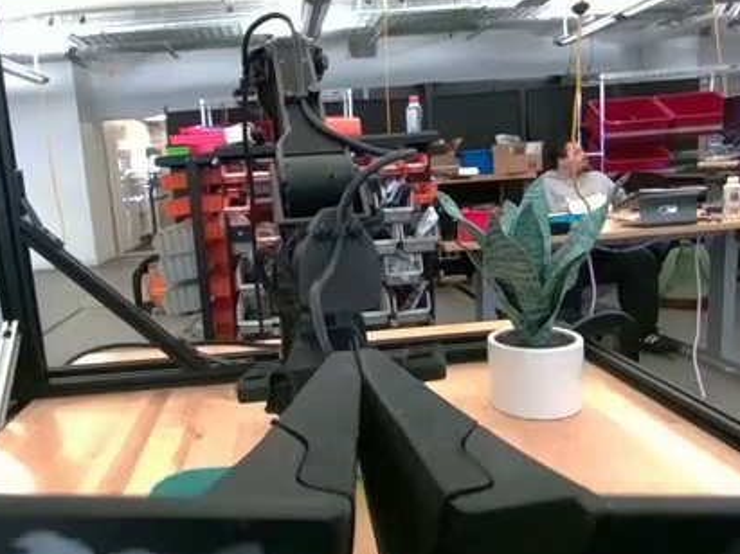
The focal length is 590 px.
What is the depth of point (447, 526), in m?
0.058
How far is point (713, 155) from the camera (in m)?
3.633
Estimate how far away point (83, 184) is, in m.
4.840
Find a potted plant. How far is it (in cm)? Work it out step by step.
Pixel: (528, 268)
Opposite edges: (522, 199), (555, 417)
Apparent size = √((555 − 522)² + (417 − 199)²) = 220 px
Physical size ≈ 22.3 cm
Depth = focal length × physical size ÷ apparent size = 590 × 22.3 ÷ 220 = 59.8 cm
